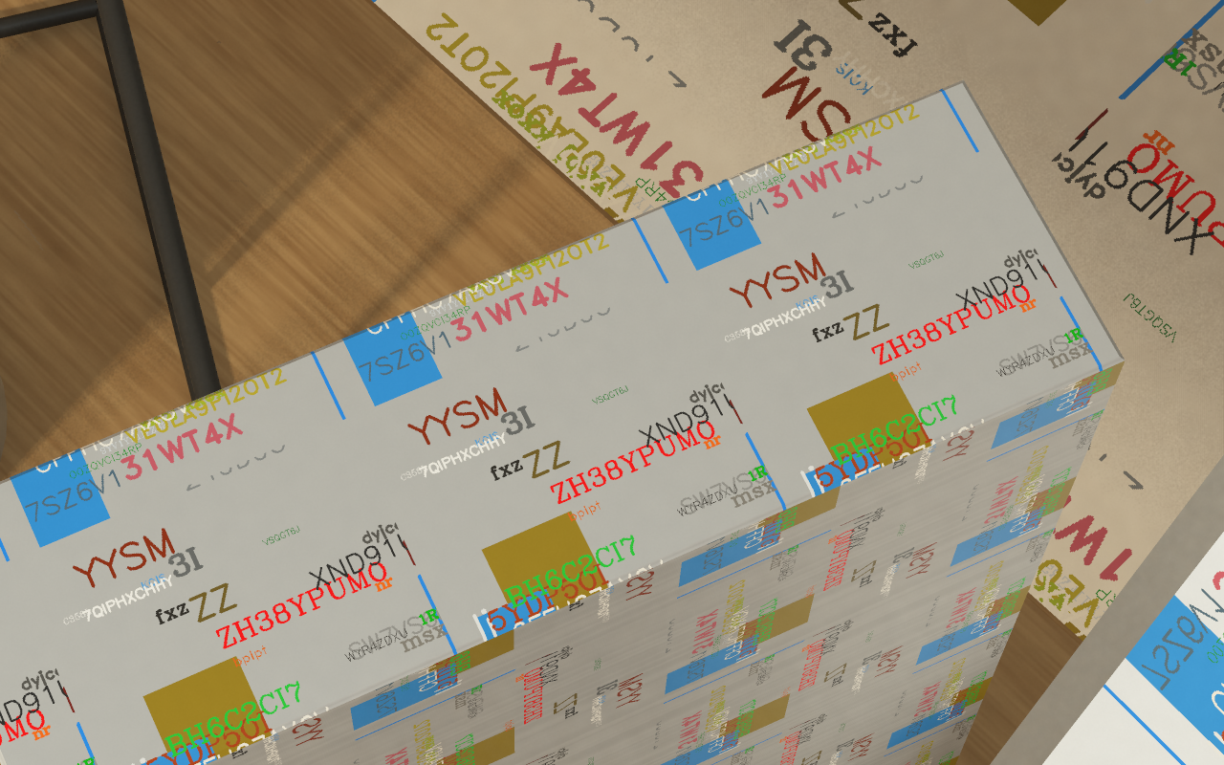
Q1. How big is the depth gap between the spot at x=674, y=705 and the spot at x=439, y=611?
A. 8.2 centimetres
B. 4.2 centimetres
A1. A.

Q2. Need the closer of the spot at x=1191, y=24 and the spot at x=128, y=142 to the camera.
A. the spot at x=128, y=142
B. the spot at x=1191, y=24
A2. A.

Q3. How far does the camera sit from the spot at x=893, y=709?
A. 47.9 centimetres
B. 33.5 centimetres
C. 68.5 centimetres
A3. C.

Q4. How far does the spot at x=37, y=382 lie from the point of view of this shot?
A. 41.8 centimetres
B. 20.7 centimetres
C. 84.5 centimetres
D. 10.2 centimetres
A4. C.

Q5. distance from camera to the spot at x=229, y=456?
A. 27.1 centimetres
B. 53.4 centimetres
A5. B.

